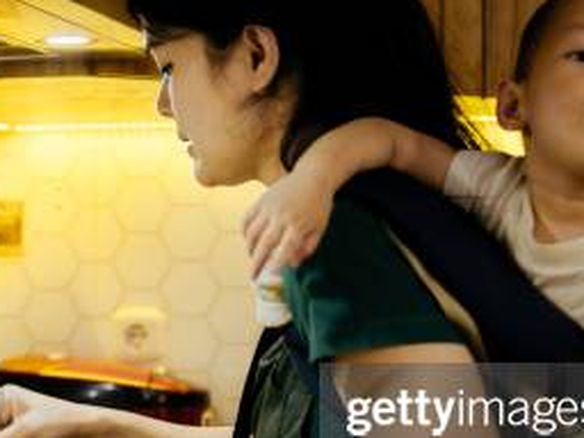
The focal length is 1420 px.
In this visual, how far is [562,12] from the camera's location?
124 centimetres

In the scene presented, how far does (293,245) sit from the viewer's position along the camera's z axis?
3.52 feet

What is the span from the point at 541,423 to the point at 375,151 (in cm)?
27

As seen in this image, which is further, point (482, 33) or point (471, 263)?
point (482, 33)

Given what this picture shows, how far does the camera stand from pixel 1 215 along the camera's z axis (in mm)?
2287

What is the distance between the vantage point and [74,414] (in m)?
1.54

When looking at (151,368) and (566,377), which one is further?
(151,368)

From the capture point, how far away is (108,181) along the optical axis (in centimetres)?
253

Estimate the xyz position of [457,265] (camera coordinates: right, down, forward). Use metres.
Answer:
(0.13, 0.04, 1.14)

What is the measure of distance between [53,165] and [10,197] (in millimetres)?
98

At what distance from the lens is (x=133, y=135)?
99.1 inches

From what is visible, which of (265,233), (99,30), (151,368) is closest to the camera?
(265,233)

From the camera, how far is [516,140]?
93.3 inches

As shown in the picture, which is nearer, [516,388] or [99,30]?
[516,388]

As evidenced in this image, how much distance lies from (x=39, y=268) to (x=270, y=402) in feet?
4.30

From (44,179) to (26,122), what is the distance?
11 centimetres

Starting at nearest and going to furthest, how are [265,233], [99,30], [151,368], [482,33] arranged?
[265,233] → [99,30] → [482,33] → [151,368]

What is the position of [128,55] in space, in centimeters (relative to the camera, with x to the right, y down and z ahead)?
(-22, -22, 188)

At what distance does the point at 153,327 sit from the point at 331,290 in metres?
1.44

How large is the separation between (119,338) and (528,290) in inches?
55.8

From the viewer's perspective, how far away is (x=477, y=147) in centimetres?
139

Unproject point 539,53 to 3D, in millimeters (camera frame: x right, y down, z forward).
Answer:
(213, -142, 1253)

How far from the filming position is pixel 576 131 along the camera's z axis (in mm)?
1206
